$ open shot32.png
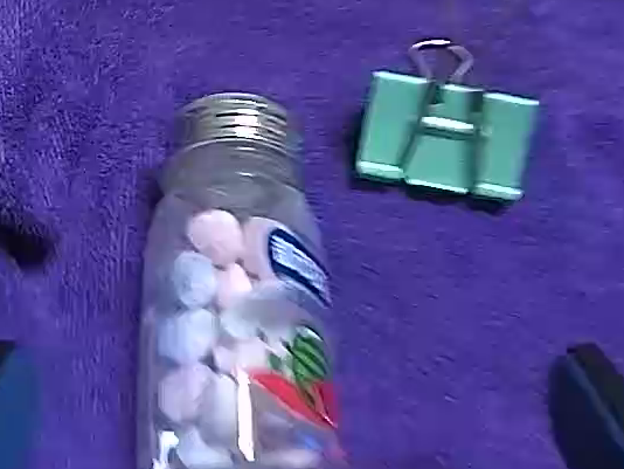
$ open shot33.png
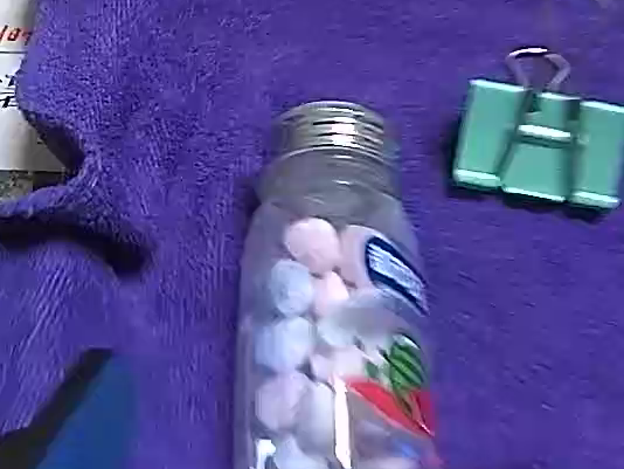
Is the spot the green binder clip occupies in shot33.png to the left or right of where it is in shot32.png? right
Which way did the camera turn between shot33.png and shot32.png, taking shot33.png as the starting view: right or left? right
